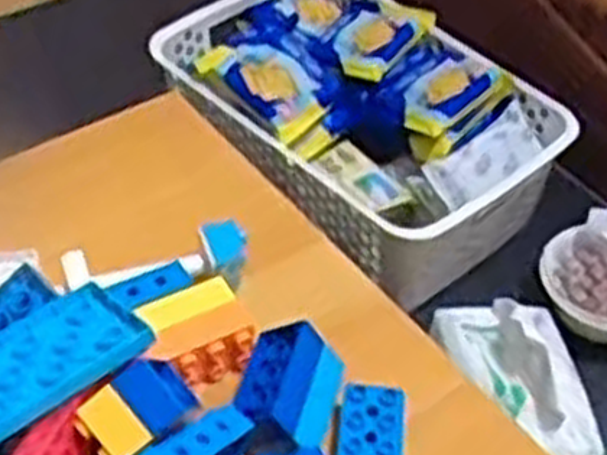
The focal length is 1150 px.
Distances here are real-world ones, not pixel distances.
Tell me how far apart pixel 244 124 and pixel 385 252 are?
0.486 ft

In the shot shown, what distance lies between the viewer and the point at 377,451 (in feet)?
1.865

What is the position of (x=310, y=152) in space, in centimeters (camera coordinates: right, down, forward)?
(0.5, -6.0, 91.4)

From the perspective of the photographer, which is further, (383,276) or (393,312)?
(383,276)

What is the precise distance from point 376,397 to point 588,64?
0.509 metres

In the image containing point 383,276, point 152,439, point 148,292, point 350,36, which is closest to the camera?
point 152,439

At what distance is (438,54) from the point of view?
38.04 inches

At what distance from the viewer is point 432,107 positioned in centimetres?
89.2

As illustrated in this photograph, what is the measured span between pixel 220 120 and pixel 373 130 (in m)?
0.122

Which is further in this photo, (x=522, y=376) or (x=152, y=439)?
(x=522, y=376)

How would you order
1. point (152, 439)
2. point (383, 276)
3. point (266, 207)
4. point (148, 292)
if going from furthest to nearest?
point (383, 276)
point (266, 207)
point (148, 292)
point (152, 439)

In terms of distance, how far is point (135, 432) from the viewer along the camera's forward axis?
1.690 ft

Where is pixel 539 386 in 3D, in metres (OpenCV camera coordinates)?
(0.161, 0.108, 0.773)

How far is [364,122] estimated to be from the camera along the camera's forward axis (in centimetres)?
91.9

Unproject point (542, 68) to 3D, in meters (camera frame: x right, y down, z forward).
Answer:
(0.218, -0.145, 1.045)

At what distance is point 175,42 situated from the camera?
97.9 centimetres

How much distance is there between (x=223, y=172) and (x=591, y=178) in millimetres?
447

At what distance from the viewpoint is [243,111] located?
2.935 ft

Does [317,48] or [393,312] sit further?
[317,48]

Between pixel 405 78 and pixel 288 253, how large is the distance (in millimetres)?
279

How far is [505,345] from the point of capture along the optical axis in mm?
800

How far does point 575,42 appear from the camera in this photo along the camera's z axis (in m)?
0.992

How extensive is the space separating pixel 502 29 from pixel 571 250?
0.822ft
